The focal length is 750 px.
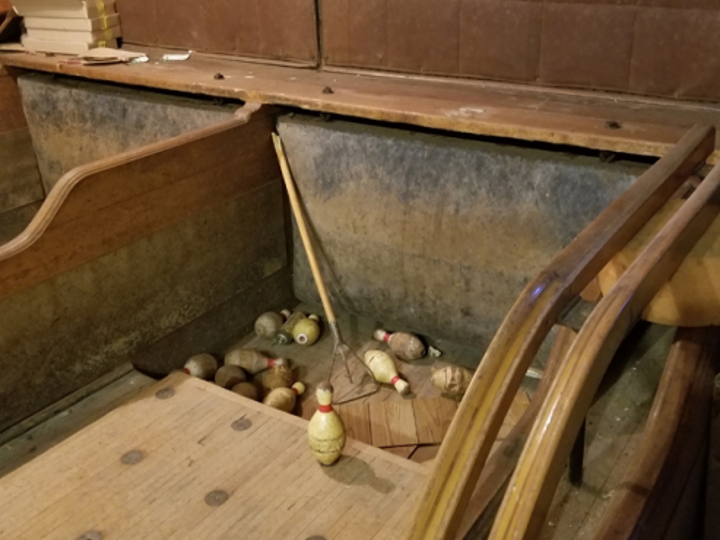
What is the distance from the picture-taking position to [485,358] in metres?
1.09

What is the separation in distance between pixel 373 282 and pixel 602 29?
1255mm

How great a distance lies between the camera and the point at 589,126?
232cm

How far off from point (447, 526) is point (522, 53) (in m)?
2.17

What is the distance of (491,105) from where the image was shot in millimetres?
2616

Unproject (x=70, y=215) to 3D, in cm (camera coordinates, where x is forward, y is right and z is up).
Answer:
(233, -90, 17)

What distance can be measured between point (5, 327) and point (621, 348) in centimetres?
175

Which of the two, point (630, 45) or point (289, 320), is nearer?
point (630, 45)

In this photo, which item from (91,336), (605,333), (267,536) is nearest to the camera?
(605,333)

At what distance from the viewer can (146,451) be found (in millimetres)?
2273

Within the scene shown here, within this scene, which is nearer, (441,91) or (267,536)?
(267,536)

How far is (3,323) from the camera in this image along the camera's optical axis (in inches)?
88.5

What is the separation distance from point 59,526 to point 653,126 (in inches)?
81.2

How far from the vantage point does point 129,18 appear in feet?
13.0

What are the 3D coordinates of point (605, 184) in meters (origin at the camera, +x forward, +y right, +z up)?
(2.32, 0.76, 0.27)

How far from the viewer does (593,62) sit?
8.71 feet

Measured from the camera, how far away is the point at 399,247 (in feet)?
9.37

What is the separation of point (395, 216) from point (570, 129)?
776 millimetres

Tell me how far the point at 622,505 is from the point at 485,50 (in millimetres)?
2105

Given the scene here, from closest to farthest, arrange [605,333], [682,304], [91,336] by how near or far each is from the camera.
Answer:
[605,333] < [682,304] < [91,336]

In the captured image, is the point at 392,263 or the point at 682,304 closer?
the point at 682,304

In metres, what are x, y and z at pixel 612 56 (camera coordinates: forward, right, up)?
(2.61, 0.89, 0.75)

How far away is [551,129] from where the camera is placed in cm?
229
